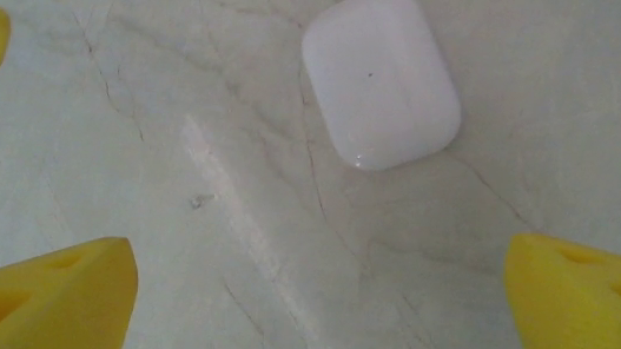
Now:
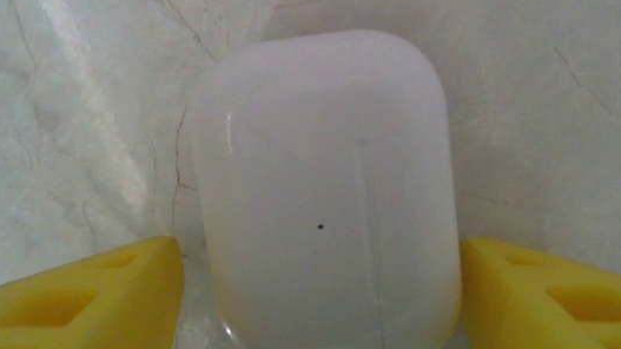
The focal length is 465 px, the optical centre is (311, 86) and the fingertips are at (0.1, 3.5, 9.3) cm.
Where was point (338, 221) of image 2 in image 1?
[378, 70]
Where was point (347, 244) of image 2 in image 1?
[385, 79]
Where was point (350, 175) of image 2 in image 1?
[377, 46]
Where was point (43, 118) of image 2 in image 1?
[231, 88]
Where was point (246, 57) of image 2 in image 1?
[319, 15]
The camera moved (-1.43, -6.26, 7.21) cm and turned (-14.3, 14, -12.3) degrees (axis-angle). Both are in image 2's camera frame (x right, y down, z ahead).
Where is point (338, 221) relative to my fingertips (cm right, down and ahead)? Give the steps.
Match in image 1: (378, 70)
Lens distortion: small
Without the rotation = (378, 70) rotated by (14.3, -14, 12.3) degrees = (279, -46)
Shift in y = -46 - 221 = -267 px
Pixels from centre = -46 - 86 = -132 px
Depth = (focal length * move down - pixels from centre * move ahead) / shift = (465 * (-6.26) - (-132) * 7.21) / (-267) = (-2910.9 - (-951.72)) / (-267) = -1959.18 / (-267) = 7.3 cm
Right of the camera = (x - centre x) * depth / focal length = (338 - 311) * 7.3 / 465 = 0.4 cm
Down from the camera = (y - centre y) * depth / focal length = (221 - 86) * 7.3 / 465 = 2.1 cm
From the fingertips = (right, down, depth) - fingertips = (0.4, 2.1, 7.3) - (0.1, 3.5, 9.3) = (0.3, -1.4, -2.0) cm
Between the fingers? no
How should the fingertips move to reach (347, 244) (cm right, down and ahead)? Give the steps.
Match in image 1: (385, 79)
Lens distortion: small
Without the rotation = (385, 79) rotated by (14.3, -14, 12.3) degrees = (284, -35)
Shift in y = -35 - 244 = -279 px
Pixels from centre = -35 - 86 = -121 px
Depth = (focal length * move down - pixels from centre * move ahead) / shift = (465 * (-6.26) - (-121) * 7.21) / (-279) = (-2910.9 - (-872.41)) / (-279) = -2038.49 / (-279) = 7.3 cm
Right of the camera = (x - centre x) * depth / focal length = (347 - 311) * 7.3 / 465 = 0.6 cm
Down from the camera = (y - centre y) * depth / focal length = (244 - 86) * 7.3 / 465 = 2.5 cm
From the fingertips = (right, down, depth) - fingertips = (0.6, 2.5, 7.3) - (0.1, 3.5, 9.3) = (0.5, -1.0, -2.0) cm
Between the fingers? maybe
